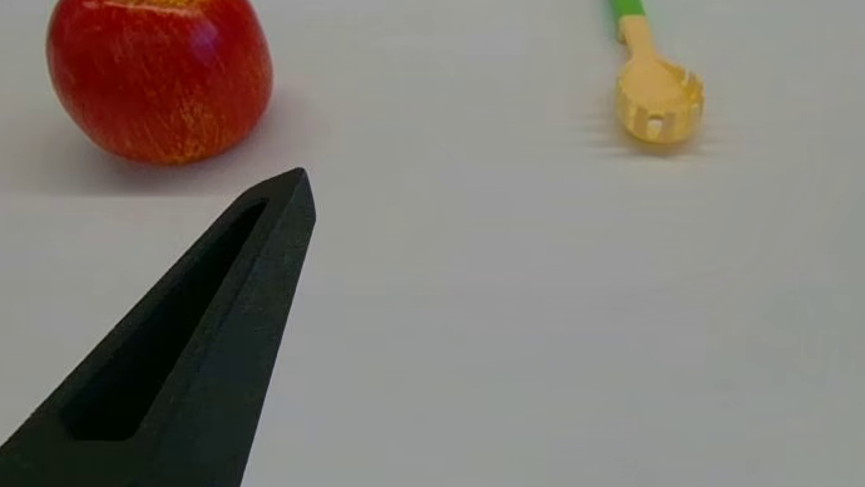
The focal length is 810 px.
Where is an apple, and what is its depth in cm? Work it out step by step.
Location: (158, 57)
Edges: (55, 88), (262, 29)
Size in pixels = √((262 - 55)² + (88 - 29)²) = 215 px
Physical size ≈ 8.3 cm
Depth = focal length × physical size / size in pixels = 810 × 8.3 / 215 = 31.3 cm
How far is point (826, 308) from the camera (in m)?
0.29
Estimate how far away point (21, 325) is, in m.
0.29
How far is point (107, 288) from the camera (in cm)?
30.4
